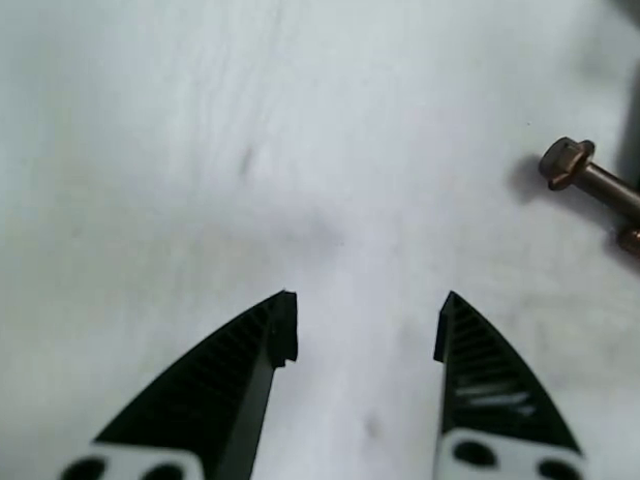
- Looking at this photo, what's the depth of the spot at column 252, row 345? Report lengths in centimeters.
- 11.0 cm
- the depth at the spot at column 418, row 244? Report lengths in centimeters.
- 17.4 cm
- Measure the straight-line distance from the spot at column 38, row 149 to the spot at column 372, row 326. Report lengths in centimeters.
- 14.5 cm
- Estimate, in the real 3D scene, the distance from the spot at column 252, row 345 to the spot at column 418, row 244. Report lengths in centimeters.
- 8.6 cm
- Guess how far the spot at column 603, row 199 is from the lens. Report lengths in centimeters.
- 16.5 cm
- What's the z-distance of the spot at column 38, row 149 from the camera? Report lengths in centimeters.
- 18.1 cm
